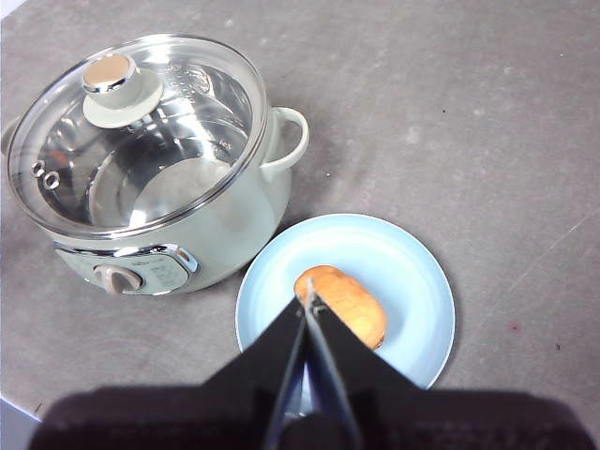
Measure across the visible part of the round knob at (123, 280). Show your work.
True size ≈ 4.0 cm
Endpoints: (97, 280), (141, 280)
Size in pixels = 141 − 97 = 44 px
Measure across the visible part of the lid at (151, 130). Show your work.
True size ≈ 23.5 cm
Endpoints: (9, 178), (265, 93)
Size in pixels = √((265 − 9)² + (178 − 93)²) = 270 px
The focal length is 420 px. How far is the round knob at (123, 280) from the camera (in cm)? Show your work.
Depth = focal length × true size ÷ size in pixels = 420 × 4.0 ÷ 44 = 38.2 cm
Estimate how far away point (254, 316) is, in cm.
40.9
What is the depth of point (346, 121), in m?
0.536
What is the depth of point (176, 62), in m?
0.439
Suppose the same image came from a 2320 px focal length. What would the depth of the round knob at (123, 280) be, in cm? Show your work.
Depth = focal length × true size ÷ size in pixels = 2320 × 4.0 ÷ 44 = 210.9 cm
